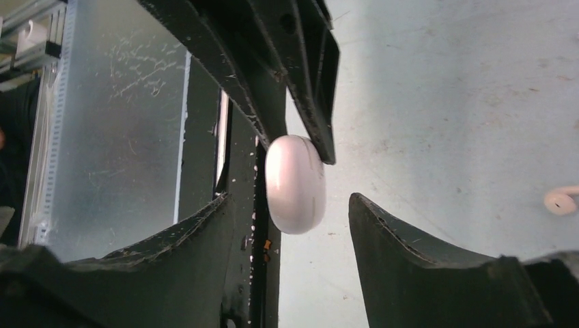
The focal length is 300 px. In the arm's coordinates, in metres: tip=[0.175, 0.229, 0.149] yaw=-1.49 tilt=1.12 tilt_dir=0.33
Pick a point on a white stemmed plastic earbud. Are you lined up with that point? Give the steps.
White stemmed plastic earbud: at (294, 165)
Spot straight below the gripper: (290, 199)
Gap right in the picture ≈ 0.004 m
Gap up in the picture ≈ 0.016 m
Picture right, in the arm's axes = (cos(yaw), sin(yaw)) = (cos(-1.49), sin(-1.49)) = (0.081, -0.997)
Picture up, in the arm's axes = (-sin(yaw), cos(yaw)) = (0.997, 0.081)
Move = gap right * picture right + gap up * picture up = 0.004 * (0.081, -0.997) + 0.016 * (0.997, 0.081) = (0.016, -0.003) m
New position = tip + move = (0.175, 0.229) + (0.016, -0.003) = (0.191, 0.226) m
Length of the move = sqrt(0.016^2 + (-0.003)^2) = 0.016 m
Lined up (within 0.02 m)? 0.016 < 0.02, so yes
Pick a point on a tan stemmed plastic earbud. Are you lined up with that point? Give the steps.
Tan stemmed plastic earbud: at (560, 203)
Spot straight below the gripper: (290, 199)
Gap right in the picture ≈ 0.139 m
Gap up in the picture ≈ -0.002 m
Picture right, in the arm's axes = (cos(yaw), sin(yaw)) = (cos(-1.49), sin(-1.49)) = (0.081, -0.997)
Picture up, in the arm's axes = (-sin(yaw), cos(yaw)) = (0.997, 0.081)
Move = gap right * picture right + gap up * picture up = 0.139 * (0.081, -0.997) + (-0.002) * (0.997, 0.081) = (0.009, -0.139) m
New position = tip + move = (0.175, 0.229) + (0.009, -0.139) = (0.184, 0.090) m
Length of the move = sqrt(0.009^2 + (-0.139)^2) = 0.139 m
Lined up (within 0.02 m)? 0.139 >= 0.02, so no
